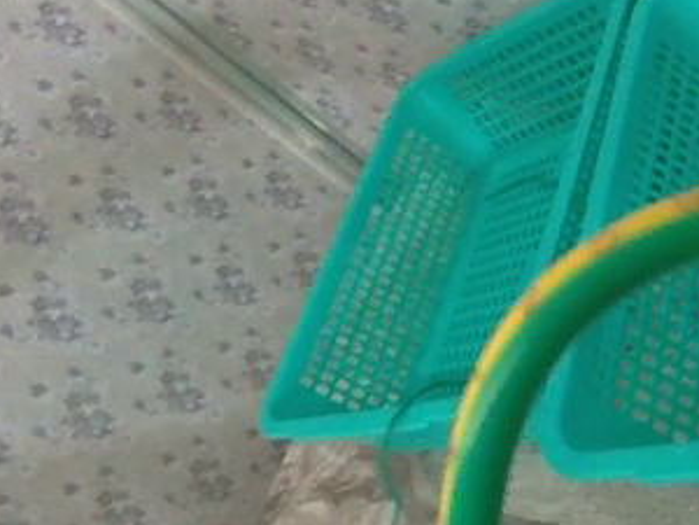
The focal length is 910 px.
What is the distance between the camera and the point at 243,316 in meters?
0.894

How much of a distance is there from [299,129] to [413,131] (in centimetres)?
19.4

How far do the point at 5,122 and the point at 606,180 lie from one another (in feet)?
1.765

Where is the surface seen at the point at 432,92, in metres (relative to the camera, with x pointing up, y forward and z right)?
(0.147, 0.784, 0.072)

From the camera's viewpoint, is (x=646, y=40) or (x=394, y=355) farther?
(x=394, y=355)

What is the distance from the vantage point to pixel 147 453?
82.1 cm

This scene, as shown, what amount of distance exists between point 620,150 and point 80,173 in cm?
50.9

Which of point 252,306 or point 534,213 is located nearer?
point 534,213

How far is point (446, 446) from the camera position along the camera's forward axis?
0.642 m

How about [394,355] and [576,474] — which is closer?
[576,474]

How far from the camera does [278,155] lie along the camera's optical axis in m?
0.945

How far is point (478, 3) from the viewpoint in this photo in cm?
72.3

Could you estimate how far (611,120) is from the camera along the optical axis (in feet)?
1.693

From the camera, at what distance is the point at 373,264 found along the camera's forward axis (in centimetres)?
73.2

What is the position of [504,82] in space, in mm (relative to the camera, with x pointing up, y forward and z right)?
(148, 744, 128)

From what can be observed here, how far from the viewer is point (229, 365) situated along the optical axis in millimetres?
878

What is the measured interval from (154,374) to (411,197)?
283 mm

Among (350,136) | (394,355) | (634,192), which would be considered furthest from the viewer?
(350,136)

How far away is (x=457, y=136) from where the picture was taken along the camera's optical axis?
0.799 metres

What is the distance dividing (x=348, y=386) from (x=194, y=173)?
30.5cm

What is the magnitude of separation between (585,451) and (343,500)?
33.9cm

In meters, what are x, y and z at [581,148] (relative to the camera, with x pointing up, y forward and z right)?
(0.067, 0.525, 0.136)

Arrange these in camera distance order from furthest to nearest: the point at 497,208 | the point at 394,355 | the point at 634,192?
the point at 497,208 > the point at 394,355 > the point at 634,192
